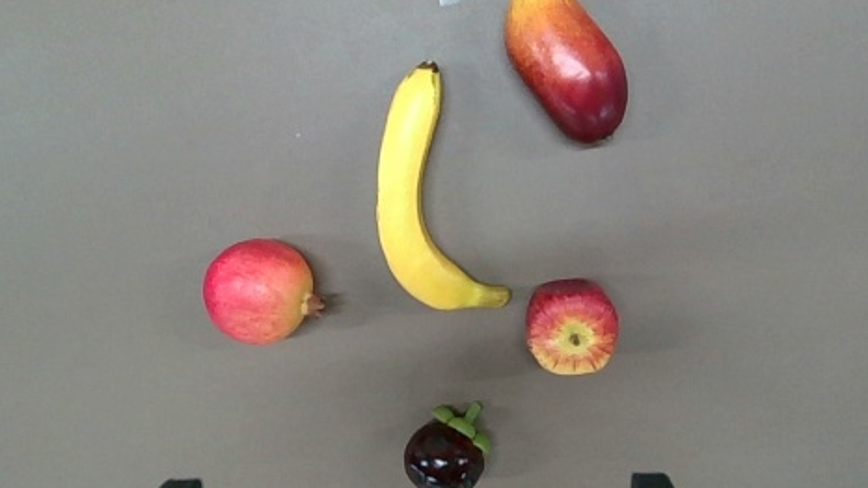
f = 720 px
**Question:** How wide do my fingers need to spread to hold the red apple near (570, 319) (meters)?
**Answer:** About 0.064 m across.

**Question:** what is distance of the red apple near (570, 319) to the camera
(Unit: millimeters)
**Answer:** It's about 504 mm away.

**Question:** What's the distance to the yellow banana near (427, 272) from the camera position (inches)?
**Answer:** Somewhere near 20.9 in.

